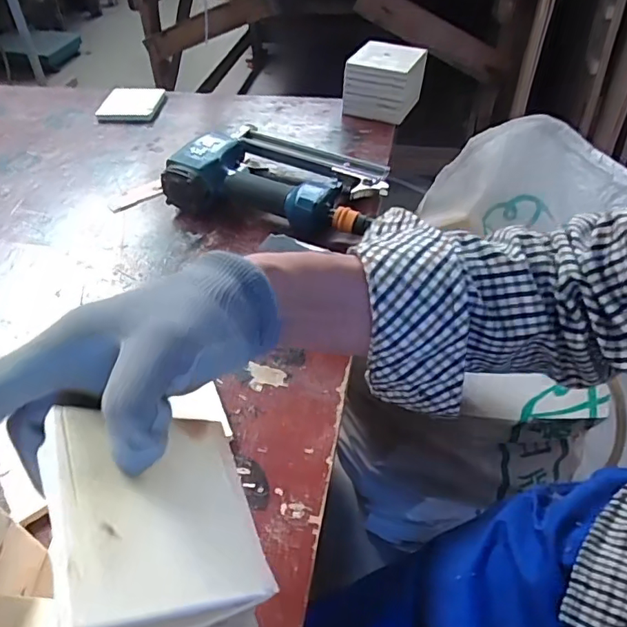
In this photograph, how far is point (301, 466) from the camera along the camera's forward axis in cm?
39.6

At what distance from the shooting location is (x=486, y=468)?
719 mm

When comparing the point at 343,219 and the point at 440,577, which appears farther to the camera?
the point at 343,219

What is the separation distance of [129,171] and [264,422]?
415 mm

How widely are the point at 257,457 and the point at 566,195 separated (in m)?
0.531

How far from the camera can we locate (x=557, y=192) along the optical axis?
704mm

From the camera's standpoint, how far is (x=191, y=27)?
1369mm

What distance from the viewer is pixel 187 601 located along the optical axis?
197 millimetres

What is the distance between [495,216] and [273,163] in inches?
13.56

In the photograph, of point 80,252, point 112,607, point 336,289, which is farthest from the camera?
point 80,252

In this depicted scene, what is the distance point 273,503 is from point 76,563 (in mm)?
210

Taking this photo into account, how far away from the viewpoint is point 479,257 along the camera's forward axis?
0.337m

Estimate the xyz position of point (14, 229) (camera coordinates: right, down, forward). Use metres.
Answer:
(-0.358, -0.101, 0.590)

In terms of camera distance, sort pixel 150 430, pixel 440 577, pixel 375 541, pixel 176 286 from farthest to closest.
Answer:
pixel 375 541, pixel 440 577, pixel 176 286, pixel 150 430

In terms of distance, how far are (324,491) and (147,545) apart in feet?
0.653

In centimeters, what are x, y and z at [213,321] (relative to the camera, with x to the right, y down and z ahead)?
(-4.6, 0.4, 23.4)

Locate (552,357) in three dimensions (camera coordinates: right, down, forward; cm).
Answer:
(15.4, 2.9, 35.2)

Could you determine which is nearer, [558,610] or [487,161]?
[558,610]

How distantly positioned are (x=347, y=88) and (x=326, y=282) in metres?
0.542

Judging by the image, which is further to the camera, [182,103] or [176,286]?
[182,103]

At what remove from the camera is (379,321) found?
1.007 feet

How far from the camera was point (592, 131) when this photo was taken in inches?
59.07

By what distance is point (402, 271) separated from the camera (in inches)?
12.06
